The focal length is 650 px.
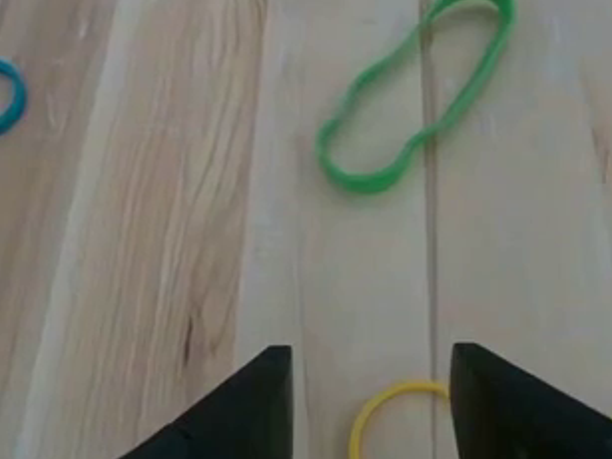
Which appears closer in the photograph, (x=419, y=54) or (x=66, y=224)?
(x=66, y=224)

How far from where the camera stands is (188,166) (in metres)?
0.166

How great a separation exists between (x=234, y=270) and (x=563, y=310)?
0.076 metres

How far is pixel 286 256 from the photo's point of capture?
15.4 centimetres

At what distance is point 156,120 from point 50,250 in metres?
0.044

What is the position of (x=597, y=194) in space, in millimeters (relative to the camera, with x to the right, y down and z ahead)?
(72, -9, 159)

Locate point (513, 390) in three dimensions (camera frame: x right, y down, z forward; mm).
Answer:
(28, 21, 85)

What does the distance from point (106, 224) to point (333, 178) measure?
57mm

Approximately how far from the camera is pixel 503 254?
152mm

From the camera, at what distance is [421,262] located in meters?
0.152

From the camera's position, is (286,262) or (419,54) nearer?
(286,262)

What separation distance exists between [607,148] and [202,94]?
0.107 m

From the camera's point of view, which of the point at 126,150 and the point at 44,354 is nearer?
the point at 44,354

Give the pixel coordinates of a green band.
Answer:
(413, 88)

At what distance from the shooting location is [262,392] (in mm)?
85

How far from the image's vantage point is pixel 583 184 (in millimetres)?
160

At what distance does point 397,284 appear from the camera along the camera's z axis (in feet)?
0.491

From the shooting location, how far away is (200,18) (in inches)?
7.45
